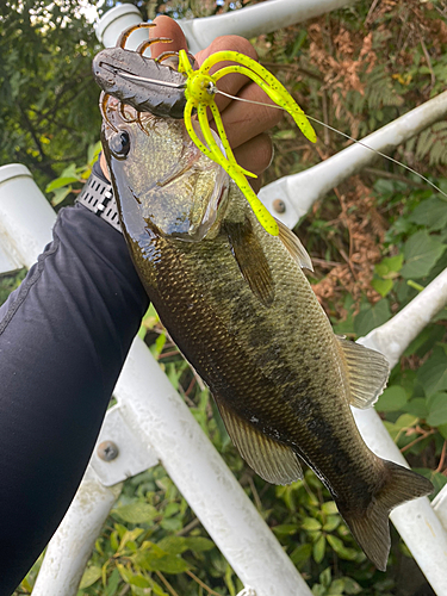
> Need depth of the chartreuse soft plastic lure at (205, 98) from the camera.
It's about 15.9 inches away.
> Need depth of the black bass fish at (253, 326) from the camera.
It's about 18.1 inches away.
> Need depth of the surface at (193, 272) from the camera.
It's about 17.6 inches away.
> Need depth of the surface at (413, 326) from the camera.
It's about 22.9 inches away.
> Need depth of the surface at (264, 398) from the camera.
It's about 18.4 inches away.
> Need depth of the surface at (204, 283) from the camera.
It's about 17.6 inches away.
